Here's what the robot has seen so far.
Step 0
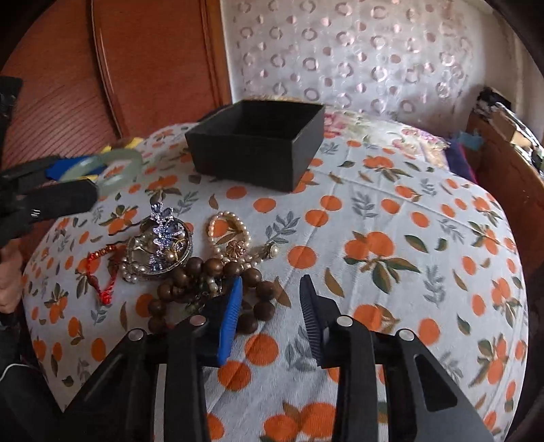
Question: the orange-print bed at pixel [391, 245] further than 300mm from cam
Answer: no

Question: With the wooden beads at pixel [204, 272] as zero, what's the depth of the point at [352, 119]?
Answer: 861mm farther.

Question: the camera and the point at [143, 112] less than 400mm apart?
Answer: no

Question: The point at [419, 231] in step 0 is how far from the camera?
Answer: About 161mm.

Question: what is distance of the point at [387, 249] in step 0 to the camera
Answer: 154mm.

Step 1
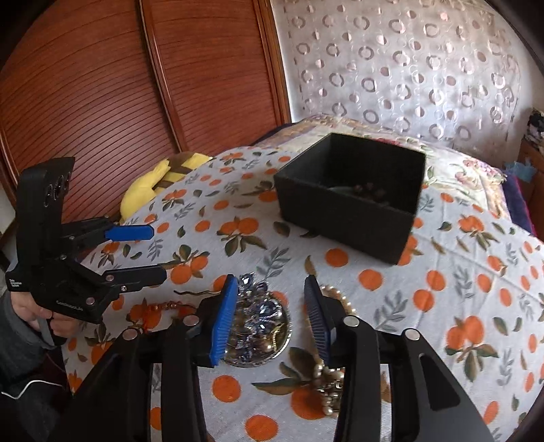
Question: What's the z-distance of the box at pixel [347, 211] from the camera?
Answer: I'd say 155mm.

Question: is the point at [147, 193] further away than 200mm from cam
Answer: yes

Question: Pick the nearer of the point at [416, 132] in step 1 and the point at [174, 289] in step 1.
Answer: The point at [174, 289] in step 1, it seems.

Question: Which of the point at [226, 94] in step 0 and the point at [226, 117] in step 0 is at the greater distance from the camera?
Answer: The point at [226, 94] in step 0.

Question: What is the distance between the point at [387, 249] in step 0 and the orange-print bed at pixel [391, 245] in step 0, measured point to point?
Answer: Straight line: 6mm.

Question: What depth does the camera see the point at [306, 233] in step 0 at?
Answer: I'd estimate 171mm.

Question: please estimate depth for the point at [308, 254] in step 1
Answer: About 186mm from the camera.

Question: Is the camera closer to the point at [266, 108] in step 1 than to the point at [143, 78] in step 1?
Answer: no

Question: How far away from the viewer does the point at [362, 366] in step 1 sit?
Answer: 53mm from the camera.

